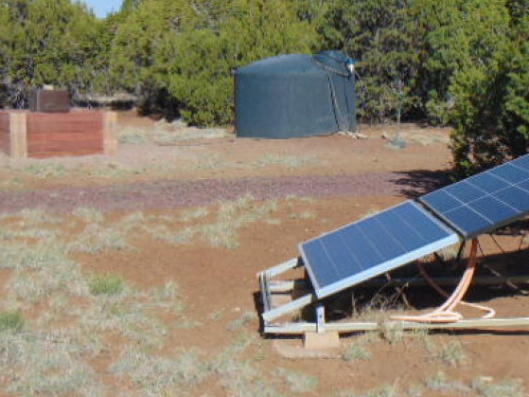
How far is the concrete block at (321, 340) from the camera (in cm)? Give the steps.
Edge pixels: (303, 342), (340, 340)
Physical size ≈ 27.5 cm
Size in pixels = √((340 − 303)² + (342 − 340)²) = 37 px
Focal length ≈ 830 px
Distance from the camera = focal length × physical size ÷ size in pixels = 830 × 27.5 ÷ 37 = 616.9 cm
